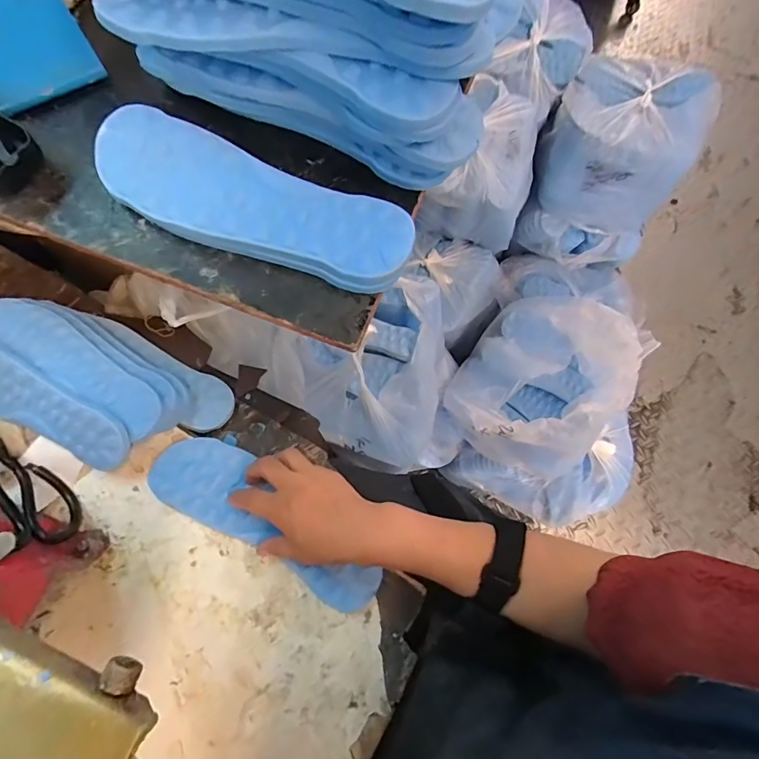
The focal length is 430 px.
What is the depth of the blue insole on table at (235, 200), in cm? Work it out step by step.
Edge pixels: (93, 142), (402, 268)
True size: about 24.7 cm
Size in pixels = sqrt((402 - 93)^2 + (268 - 142)^2) = 334 px
Depth = focal length * true size / size in pixels = 430 * 24.7 / 334 = 31.8 cm
